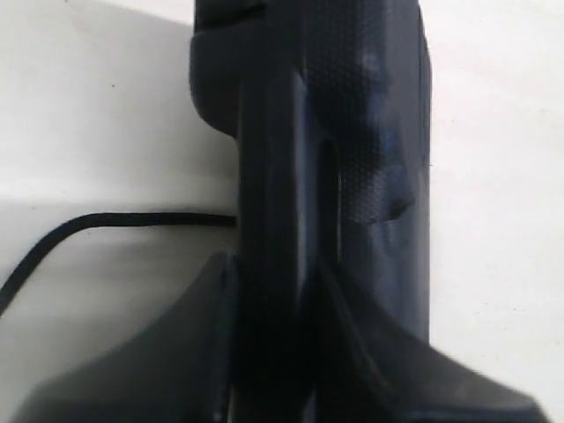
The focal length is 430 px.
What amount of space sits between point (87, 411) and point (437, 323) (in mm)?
365

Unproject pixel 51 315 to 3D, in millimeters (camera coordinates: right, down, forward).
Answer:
(-113, 61, 216)

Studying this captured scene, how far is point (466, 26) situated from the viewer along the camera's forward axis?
0.421 meters

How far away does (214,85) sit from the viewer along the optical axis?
0.122m

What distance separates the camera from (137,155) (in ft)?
0.811

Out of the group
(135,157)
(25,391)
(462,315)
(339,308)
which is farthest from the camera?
(462,315)

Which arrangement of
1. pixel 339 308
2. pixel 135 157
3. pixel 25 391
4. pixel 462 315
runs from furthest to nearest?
pixel 462 315 > pixel 135 157 > pixel 25 391 > pixel 339 308

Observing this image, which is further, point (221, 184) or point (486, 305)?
point (486, 305)

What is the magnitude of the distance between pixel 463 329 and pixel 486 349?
3.9 cm

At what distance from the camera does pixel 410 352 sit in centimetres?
7.1

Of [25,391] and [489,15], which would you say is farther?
[489,15]

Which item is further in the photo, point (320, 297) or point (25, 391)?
point (25, 391)

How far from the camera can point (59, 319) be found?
0.715ft

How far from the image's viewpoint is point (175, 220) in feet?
0.821

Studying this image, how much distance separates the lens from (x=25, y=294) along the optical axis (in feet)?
0.694

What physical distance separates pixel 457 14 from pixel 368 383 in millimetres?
433

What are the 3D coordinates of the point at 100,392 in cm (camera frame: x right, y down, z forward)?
(-2.2, 2.5, 5.5)

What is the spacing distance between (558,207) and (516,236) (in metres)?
0.087

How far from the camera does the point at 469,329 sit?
39.1 cm

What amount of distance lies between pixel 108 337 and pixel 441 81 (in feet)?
1.107

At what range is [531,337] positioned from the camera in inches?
17.34

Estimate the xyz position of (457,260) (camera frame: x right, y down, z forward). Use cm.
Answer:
(15.9, 6.1, 39.1)

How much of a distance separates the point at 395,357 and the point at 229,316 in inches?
1.34
